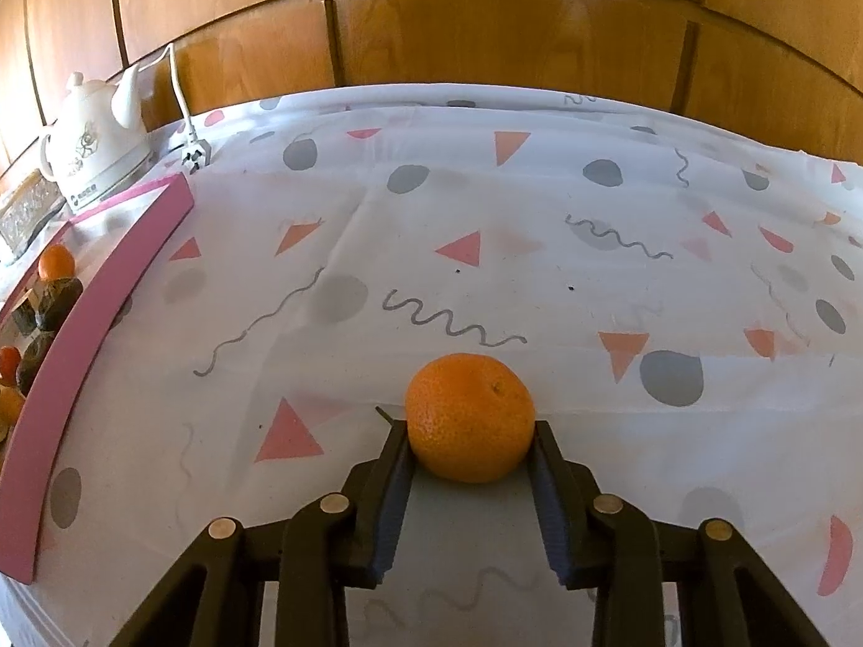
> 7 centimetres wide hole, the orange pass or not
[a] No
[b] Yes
[b] Yes
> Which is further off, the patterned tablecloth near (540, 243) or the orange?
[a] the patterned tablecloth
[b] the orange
[a] the patterned tablecloth
